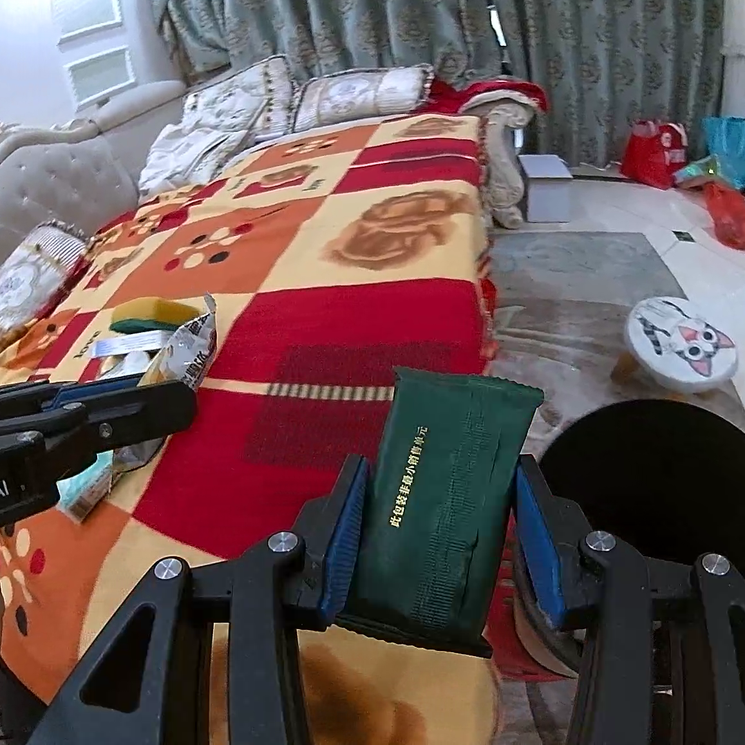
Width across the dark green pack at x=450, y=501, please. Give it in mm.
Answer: 39 mm
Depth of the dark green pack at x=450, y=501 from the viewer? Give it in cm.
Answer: 10 cm
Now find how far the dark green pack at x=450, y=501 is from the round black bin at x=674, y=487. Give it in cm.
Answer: 26 cm
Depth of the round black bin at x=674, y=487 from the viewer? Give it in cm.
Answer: 27 cm
